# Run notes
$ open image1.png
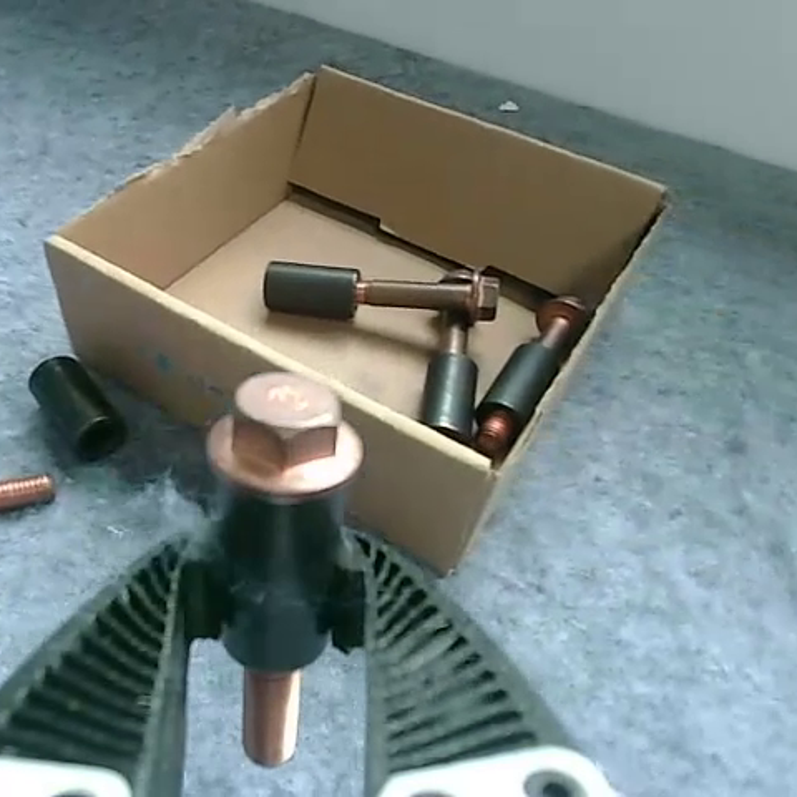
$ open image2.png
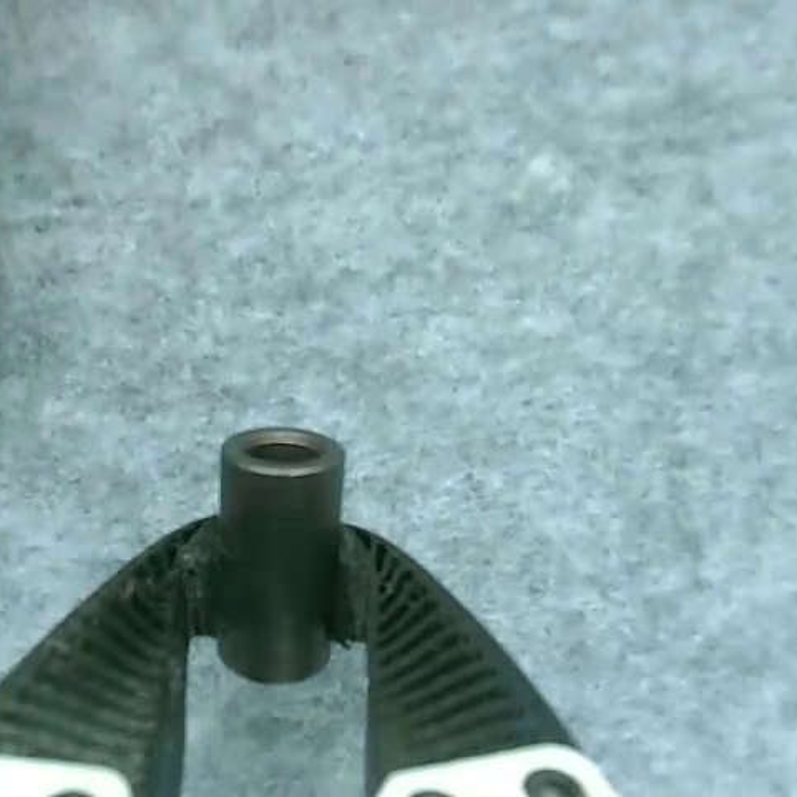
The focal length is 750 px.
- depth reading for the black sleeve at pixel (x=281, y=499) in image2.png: 10.7 cm
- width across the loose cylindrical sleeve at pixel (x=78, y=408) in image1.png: 2.0 cm
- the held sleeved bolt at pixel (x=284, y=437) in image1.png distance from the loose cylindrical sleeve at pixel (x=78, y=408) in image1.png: 15.3 cm
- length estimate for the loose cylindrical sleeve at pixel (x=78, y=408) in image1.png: 3.8 cm
